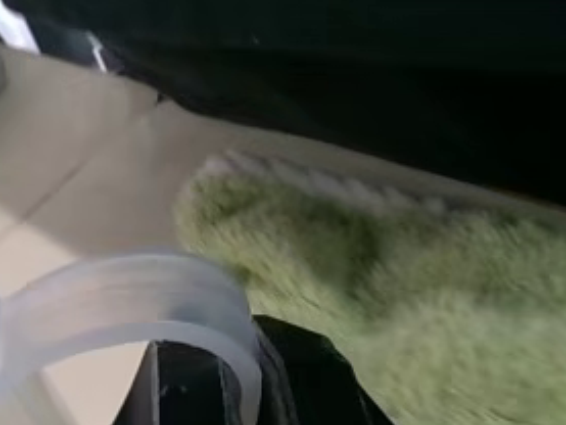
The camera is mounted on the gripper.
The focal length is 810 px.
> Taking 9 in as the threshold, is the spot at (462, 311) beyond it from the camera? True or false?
false
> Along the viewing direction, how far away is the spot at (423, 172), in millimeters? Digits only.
204
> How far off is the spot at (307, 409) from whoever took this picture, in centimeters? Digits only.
7.3
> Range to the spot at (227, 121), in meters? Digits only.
0.265
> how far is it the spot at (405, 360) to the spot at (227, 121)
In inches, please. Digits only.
5.9
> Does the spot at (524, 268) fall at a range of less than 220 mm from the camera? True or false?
true
